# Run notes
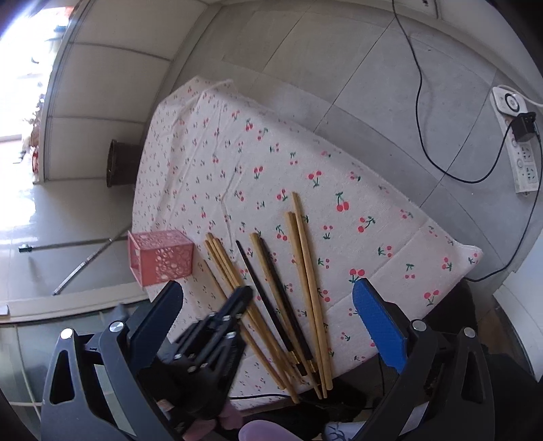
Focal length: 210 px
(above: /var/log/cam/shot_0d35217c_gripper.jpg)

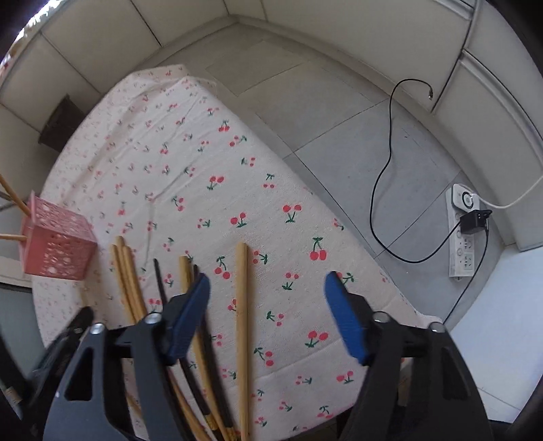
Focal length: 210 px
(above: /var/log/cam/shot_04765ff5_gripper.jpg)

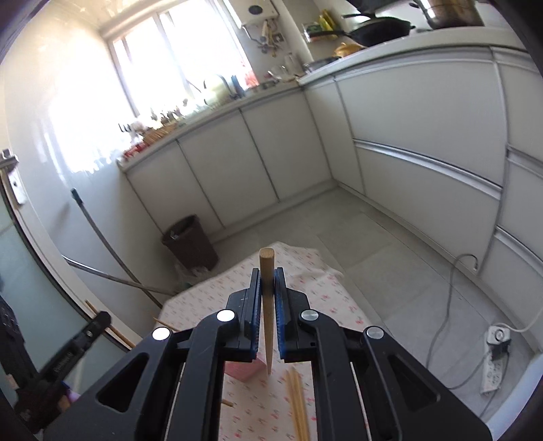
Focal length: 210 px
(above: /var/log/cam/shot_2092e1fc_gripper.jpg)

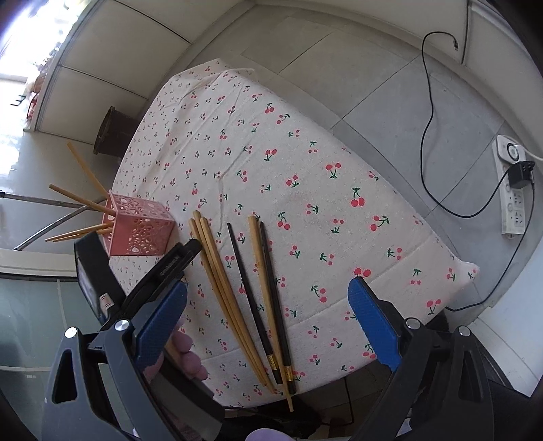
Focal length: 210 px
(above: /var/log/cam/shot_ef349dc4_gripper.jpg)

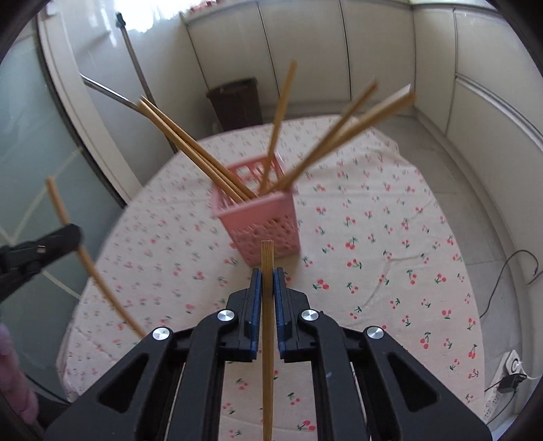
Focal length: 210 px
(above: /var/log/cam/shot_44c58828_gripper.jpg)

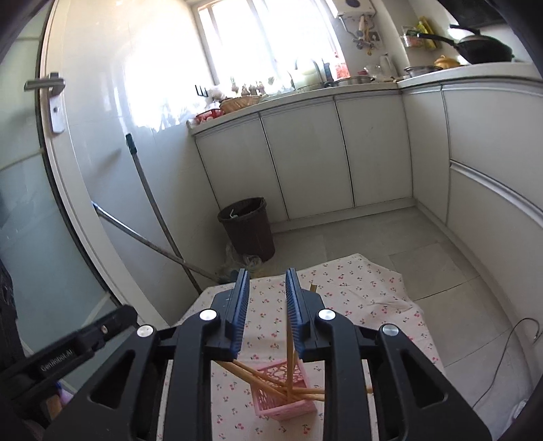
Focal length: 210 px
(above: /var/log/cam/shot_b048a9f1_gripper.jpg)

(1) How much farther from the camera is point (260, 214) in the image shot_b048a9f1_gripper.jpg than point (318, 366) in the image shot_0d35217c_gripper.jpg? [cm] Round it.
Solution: 81cm
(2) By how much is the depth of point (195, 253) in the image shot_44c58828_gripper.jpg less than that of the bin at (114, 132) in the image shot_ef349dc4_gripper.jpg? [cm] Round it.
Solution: 43cm
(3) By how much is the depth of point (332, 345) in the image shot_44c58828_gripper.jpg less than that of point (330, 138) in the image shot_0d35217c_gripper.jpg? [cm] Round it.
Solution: 38cm
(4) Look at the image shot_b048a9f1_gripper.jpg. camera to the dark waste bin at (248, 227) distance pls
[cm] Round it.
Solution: approx. 99cm
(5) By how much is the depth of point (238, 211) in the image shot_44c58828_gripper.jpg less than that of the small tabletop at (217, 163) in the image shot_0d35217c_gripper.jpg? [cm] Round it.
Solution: 11cm
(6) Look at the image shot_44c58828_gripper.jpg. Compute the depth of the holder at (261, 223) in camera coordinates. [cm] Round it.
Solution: approx. 20cm
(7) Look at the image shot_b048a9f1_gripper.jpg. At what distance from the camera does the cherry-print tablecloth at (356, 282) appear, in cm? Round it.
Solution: approx. 46cm
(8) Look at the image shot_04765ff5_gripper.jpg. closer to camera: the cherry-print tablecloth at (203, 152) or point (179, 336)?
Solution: point (179, 336)
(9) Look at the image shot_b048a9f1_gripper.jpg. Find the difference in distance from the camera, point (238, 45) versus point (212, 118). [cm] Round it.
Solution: approx. 21cm
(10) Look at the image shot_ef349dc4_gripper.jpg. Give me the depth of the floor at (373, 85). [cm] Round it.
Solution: approx. 40cm
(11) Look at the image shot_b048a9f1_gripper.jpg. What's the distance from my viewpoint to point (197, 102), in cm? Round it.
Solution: approx. 118cm
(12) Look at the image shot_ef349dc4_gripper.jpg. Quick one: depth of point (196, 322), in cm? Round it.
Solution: approx. 27cm
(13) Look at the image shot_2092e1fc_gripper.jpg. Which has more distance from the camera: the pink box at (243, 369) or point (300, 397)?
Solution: the pink box at (243, 369)
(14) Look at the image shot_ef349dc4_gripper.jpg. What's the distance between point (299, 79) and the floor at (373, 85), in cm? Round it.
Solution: approx. 23cm
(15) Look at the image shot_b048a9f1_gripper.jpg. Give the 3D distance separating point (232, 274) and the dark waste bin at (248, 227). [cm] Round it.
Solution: approx. 24cm
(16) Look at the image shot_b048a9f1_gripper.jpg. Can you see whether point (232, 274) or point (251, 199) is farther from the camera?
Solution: point (251, 199)
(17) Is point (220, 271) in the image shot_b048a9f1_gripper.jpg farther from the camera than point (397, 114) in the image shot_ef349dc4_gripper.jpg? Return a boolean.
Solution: true
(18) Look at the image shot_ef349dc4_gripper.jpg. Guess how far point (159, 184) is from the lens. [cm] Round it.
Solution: approx. 35cm
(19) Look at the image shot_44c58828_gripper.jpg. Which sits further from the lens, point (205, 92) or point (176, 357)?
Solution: point (205, 92)
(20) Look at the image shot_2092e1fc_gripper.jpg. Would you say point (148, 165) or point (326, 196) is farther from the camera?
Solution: point (326, 196)
